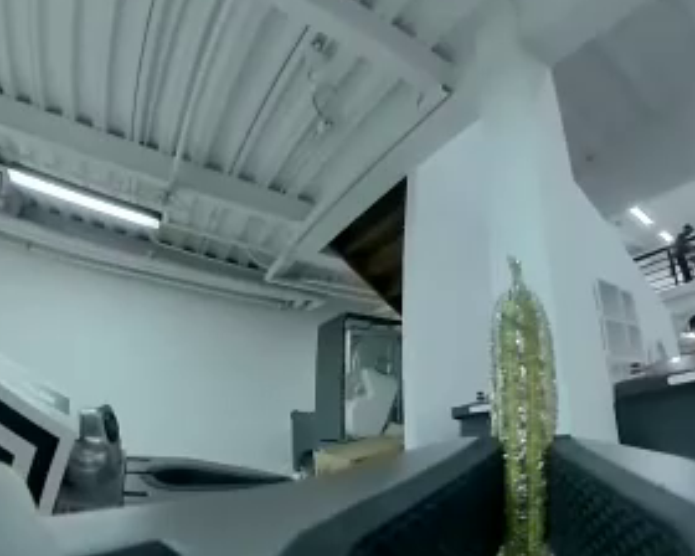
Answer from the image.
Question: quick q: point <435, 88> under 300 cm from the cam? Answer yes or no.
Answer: Yes

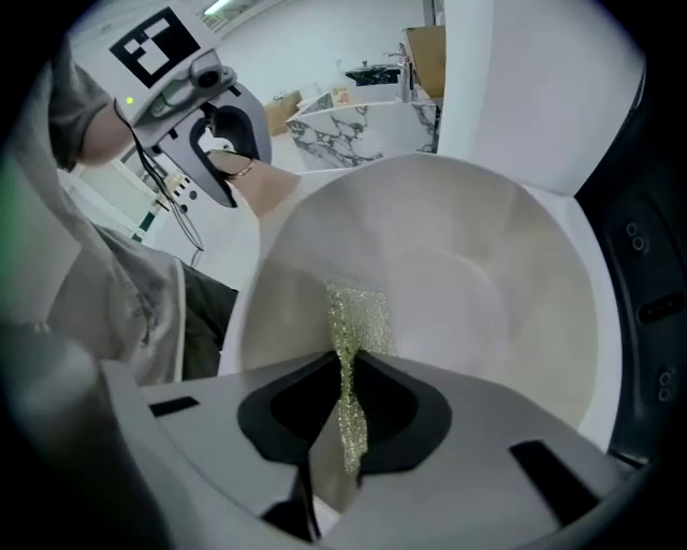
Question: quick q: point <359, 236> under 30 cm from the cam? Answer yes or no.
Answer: Yes

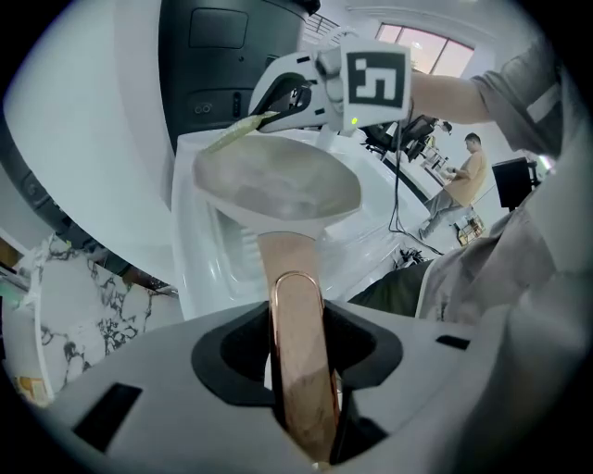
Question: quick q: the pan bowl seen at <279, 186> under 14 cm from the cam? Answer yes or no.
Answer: No

